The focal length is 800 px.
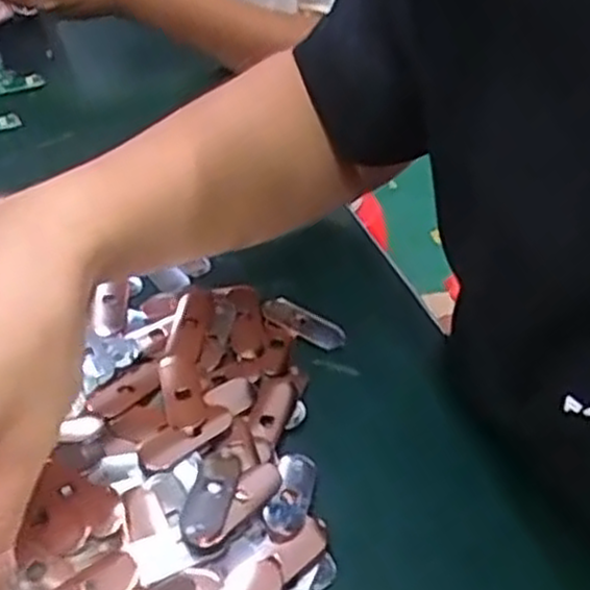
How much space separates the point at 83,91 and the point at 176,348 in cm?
31.3

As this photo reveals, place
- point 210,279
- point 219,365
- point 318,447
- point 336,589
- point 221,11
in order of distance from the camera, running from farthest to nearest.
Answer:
point 221,11 → point 210,279 → point 219,365 → point 318,447 → point 336,589

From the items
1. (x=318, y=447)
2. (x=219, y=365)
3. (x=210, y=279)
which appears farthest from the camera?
(x=210, y=279)

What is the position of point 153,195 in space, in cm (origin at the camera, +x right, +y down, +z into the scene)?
(-6.3, -4.5, 35.8)

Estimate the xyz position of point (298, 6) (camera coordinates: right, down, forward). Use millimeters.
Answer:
(3, -262, 716)

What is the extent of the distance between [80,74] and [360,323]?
0.349m

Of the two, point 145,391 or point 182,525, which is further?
point 145,391

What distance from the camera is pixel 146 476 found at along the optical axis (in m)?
0.370

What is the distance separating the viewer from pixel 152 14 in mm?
677

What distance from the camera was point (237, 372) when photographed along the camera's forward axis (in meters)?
0.434

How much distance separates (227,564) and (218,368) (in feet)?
0.370

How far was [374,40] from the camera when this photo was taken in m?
0.363

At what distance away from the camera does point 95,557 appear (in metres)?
0.343

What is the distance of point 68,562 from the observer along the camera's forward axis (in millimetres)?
342

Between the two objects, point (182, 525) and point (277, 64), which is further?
point (277, 64)

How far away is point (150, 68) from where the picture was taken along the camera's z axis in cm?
68.1

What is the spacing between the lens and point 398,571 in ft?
1.121

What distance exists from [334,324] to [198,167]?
13.4 cm

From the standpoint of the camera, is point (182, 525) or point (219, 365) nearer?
point (182, 525)

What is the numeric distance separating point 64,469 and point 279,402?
4.42 inches

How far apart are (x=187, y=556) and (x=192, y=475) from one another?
3.9 centimetres

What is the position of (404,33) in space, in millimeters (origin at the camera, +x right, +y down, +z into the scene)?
(45, -107, 322)

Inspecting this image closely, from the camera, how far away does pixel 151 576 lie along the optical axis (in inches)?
13.27
